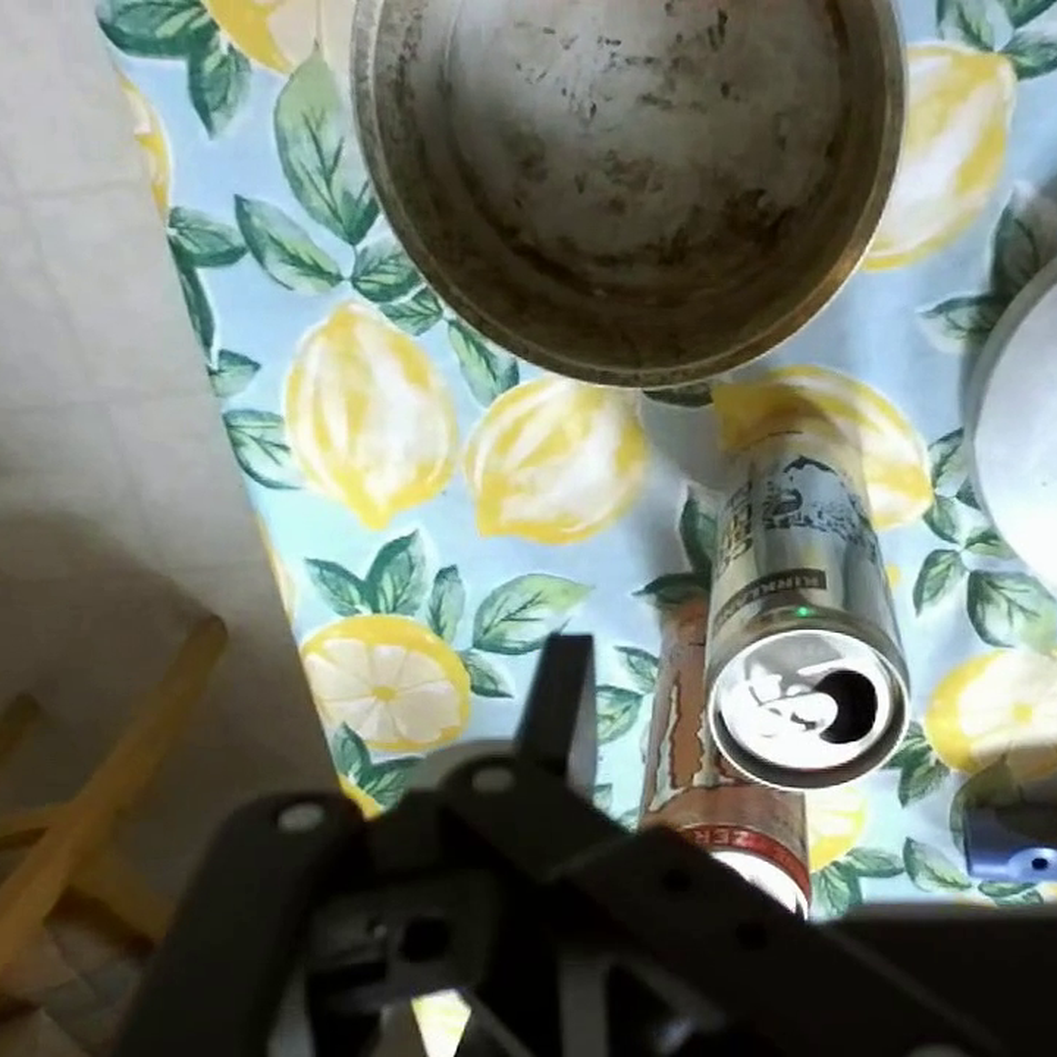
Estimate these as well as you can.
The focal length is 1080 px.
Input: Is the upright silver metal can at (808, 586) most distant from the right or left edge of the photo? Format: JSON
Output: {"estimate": "left"}
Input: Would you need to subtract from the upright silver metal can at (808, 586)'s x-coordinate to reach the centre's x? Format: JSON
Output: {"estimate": "yes"}
